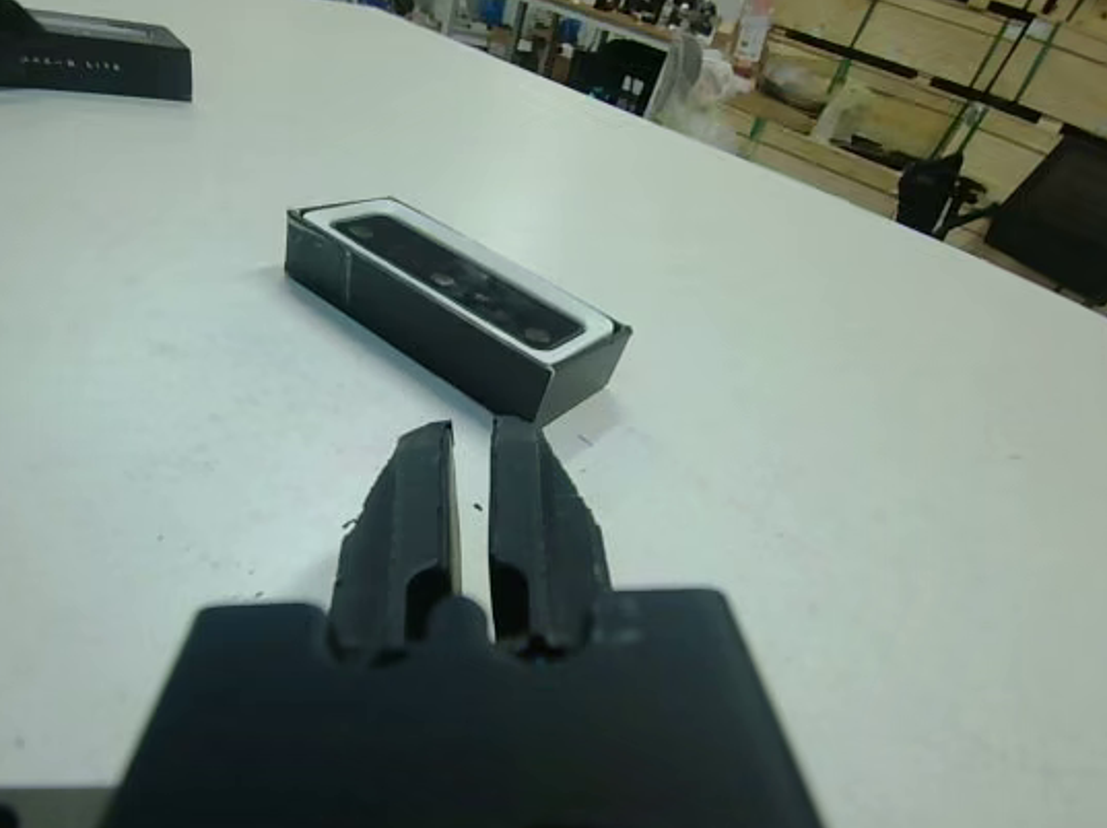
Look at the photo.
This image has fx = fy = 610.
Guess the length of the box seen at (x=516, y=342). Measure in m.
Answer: It's 0.11 metres long.
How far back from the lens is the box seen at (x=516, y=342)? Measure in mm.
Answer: 165 millimetres, roughly.
